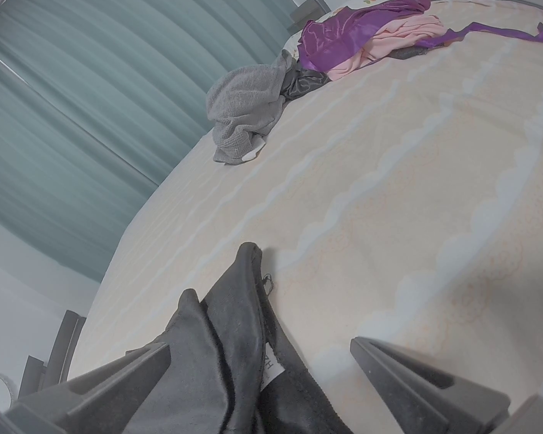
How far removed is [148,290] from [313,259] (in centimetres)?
28.7

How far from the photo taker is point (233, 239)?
19.9 cm

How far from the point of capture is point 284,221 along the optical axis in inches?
6.56

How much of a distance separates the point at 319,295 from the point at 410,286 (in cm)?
4.9

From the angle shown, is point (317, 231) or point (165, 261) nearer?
point (317, 231)

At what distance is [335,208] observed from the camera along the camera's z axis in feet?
0.46

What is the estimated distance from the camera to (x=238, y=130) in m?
0.29

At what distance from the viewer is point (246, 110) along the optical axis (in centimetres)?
32.4

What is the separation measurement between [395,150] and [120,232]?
208.1 centimetres

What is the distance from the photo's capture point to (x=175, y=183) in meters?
0.71

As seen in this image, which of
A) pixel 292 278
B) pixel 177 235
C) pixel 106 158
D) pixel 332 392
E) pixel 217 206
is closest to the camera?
pixel 332 392

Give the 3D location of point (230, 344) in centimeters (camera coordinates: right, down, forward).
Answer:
(-2.5, 7.9, 10.6)

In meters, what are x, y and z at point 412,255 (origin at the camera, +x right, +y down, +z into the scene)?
(0.072, 0.017, 0.089)

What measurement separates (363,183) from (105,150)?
5.724 feet

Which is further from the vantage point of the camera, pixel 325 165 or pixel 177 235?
pixel 177 235

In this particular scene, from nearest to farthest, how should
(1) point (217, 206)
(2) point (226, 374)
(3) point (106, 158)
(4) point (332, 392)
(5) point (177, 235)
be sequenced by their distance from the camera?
(4) point (332, 392)
(2) point (226, 374)
(1) point (217, 206)
(5) point (177, 235)
(3) point (106, 158)

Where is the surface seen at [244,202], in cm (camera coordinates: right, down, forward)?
(-3.1, -1.7, 23.2)

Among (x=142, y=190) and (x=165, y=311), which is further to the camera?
(x=142, y=190)

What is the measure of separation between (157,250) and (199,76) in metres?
1.33

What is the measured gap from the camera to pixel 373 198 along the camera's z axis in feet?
0.41

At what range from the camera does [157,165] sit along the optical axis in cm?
138.8

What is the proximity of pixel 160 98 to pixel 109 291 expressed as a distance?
127.3 cm

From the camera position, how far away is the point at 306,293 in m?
0.11
